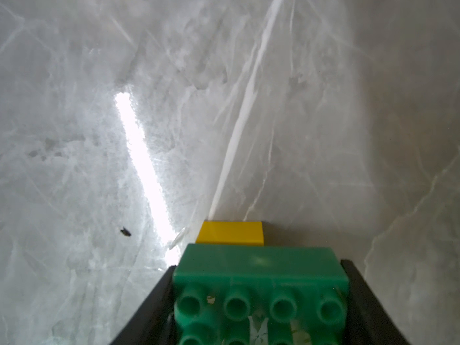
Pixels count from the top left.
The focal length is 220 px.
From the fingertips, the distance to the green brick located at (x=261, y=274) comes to 2.1 centimeters.
